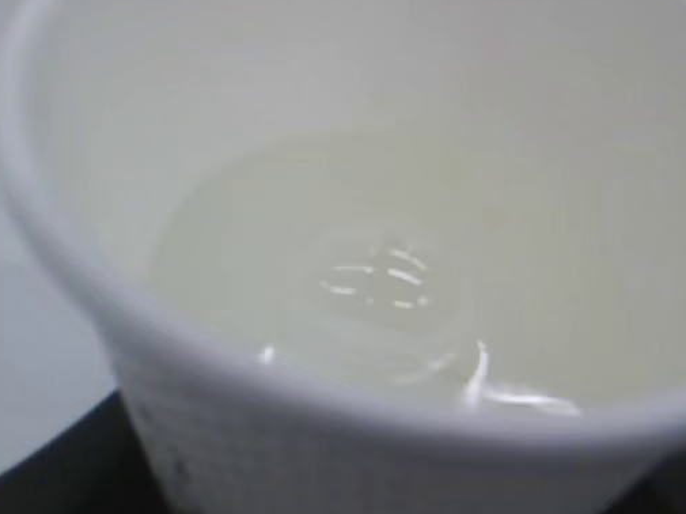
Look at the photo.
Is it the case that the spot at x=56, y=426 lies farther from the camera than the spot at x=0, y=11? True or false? false
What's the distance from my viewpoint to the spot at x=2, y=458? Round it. 0.22 m
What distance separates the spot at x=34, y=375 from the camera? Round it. 0.24 m
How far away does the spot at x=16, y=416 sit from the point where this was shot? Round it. 0.23 m
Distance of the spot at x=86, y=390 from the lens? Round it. 0.24 m
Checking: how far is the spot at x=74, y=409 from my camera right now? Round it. 0.23 m
